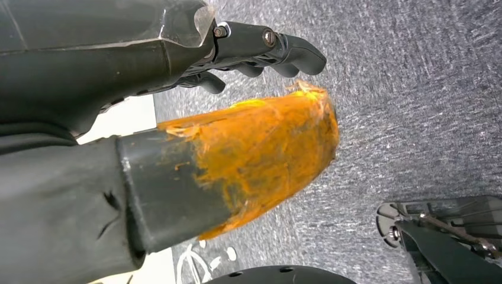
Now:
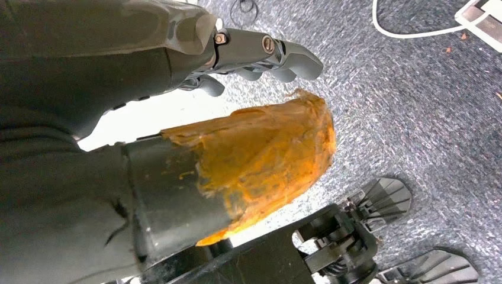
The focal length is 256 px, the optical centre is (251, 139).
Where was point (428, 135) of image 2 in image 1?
out of view
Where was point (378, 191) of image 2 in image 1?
[480, 212]
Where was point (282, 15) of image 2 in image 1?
out of view
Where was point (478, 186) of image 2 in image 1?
out of view
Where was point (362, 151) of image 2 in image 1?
[481, 152]
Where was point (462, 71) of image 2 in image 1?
out of view
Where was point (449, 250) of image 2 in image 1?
out of view
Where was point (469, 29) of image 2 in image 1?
out of view
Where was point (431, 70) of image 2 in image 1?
out of view
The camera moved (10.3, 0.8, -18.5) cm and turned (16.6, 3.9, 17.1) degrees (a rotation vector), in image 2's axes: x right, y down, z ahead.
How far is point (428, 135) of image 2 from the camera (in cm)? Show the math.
Match in image 1: out of view, so can't triangulate
Depth ≈ 56.5 cm
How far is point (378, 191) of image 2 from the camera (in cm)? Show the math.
Match in image 1: (480, 212)
Lens distortion: small
Corrected for the turn = (480, 212) rotated by (-16.6, -3.9, -17.1) degrees = (491, 218)
Parallax in x = 491 - 378 = 113 px
Pixels from centre = 491 - 251 = 240 px
Depth = (focal length · move right - pixels from centre · move ahead) / parallax = (256 · 10.3 - 240 · (-18.5)) / 113 = (2636.8 - (-4440)) / 113 = 7076.8 / 113 = 62.6 cm
